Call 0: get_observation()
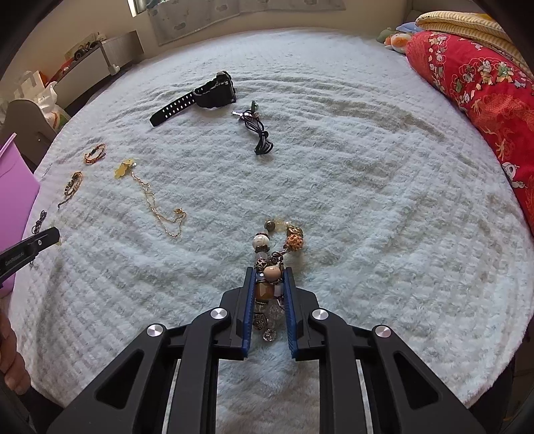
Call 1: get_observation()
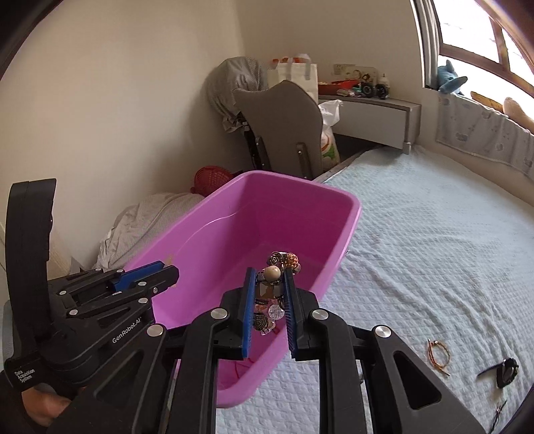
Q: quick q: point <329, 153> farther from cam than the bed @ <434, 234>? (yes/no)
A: yes
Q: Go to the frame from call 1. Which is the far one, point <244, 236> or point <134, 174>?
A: point <134, 174>
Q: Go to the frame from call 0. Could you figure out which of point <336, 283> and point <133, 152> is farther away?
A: point <133, 152>
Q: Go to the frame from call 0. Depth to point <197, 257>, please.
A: approximately 14.3cm
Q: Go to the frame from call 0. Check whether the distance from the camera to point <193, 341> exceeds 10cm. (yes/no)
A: no
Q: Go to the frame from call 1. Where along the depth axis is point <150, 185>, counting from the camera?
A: approximately 103.6cm
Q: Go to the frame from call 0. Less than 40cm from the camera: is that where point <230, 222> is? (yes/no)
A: yes
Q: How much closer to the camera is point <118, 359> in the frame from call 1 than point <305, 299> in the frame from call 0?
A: 4.5cm
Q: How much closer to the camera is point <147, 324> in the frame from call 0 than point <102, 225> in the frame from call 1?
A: 76.9cm
